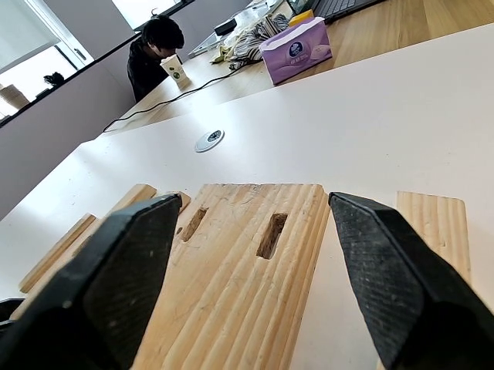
1. With the gripper camera view in mind, would the purple box near (301,46) be narrower than 0.03m?
A) Yes B) No
B)
2. The white paper cup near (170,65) is where the laptop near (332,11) has to end up. Which way does it move, left or right?
A) left B) right
A)
3. Is the white paper cup a place that the laptop reaches by moving closer to the camera or farther from the camera?
A) closer B) farther
B)
4. If the robot picked up the purple box near (301,46), which horizontal direction would it need to carry it to reach the white paper cup?
A) right B) left
B)
5. The purple box near (301,46) is fixed in place. Closer to the camera or farther from it: which way does the white paper cup have to go to reach it?
A) closer B) farther
A)
